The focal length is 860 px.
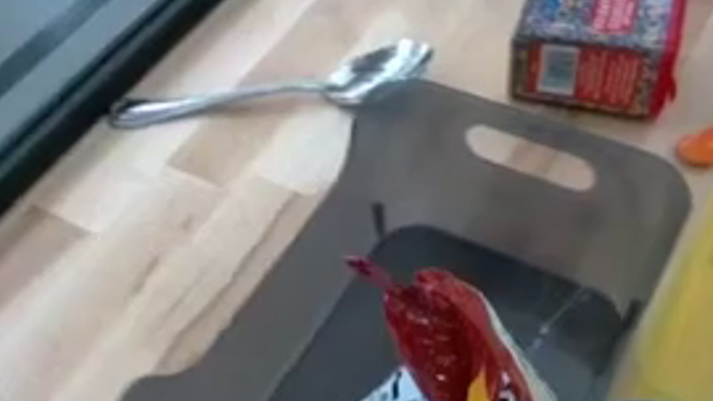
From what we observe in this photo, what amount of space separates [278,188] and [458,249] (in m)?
0.100

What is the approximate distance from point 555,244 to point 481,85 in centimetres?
11.8

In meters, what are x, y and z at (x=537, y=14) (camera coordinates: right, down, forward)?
(0.094, -0.095, 0.454)

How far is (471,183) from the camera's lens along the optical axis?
1.414ft

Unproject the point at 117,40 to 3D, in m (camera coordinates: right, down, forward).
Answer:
(-0.137, -0.090, 0.507)

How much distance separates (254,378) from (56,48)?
1746 millimetres

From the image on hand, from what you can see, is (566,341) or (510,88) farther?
(510,88)

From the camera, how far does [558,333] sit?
0.373 metres

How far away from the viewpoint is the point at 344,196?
0.434 metres

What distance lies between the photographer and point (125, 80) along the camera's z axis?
0.501m

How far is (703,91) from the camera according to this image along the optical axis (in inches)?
18.58

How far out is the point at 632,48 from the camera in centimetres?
43.1

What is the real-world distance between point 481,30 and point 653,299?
210 millimetres

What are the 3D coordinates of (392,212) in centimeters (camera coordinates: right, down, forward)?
(1.8, 0.7, 42.2)

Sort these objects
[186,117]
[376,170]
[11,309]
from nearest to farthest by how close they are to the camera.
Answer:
[11,309] < [376,170] < [186,117]

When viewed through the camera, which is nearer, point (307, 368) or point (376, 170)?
point (307, 368)

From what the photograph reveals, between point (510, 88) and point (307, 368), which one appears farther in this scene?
point (510, 88)

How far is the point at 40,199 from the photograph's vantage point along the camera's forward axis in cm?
45.2

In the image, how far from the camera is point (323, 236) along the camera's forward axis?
0.419 metres

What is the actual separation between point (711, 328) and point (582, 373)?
2.46 inches

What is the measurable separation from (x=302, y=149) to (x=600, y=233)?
6.35 inches

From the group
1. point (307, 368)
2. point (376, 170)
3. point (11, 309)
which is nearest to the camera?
point (307, 368)

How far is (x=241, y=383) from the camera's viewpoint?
1.204 feet
